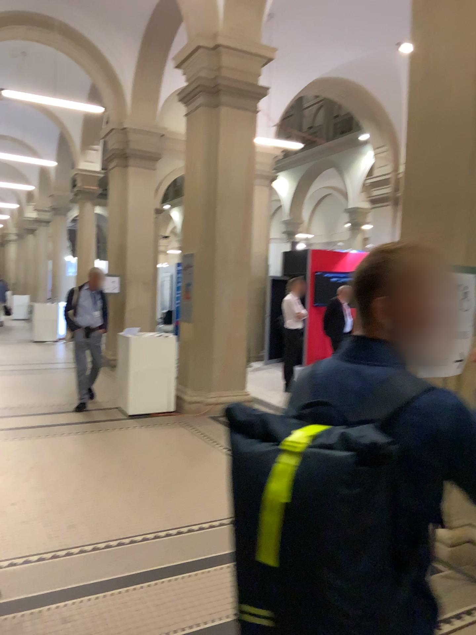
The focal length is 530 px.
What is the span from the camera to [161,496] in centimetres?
408

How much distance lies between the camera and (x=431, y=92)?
340cm

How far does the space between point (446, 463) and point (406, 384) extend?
187mm

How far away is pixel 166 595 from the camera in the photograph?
9.17ft

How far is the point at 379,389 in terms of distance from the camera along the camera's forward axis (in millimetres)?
1102

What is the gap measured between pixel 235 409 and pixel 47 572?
2437 mm

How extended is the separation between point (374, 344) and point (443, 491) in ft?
1.13

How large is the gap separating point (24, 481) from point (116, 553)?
144 centimetres

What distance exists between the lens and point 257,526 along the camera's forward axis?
1020 millimetres

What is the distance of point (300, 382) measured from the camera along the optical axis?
1.25m

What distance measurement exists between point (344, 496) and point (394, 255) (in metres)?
0.53

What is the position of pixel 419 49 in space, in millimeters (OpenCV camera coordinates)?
(1174, -1735, 3441)

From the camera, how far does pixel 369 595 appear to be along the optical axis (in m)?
0.95

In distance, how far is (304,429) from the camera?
3.49 ft

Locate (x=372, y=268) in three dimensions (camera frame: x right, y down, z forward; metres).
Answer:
(0.30, -0.11, 1.18)

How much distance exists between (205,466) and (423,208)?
2.90 m

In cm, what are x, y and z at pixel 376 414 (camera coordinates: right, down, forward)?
(28, 20, 108)

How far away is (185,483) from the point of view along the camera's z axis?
171 inches
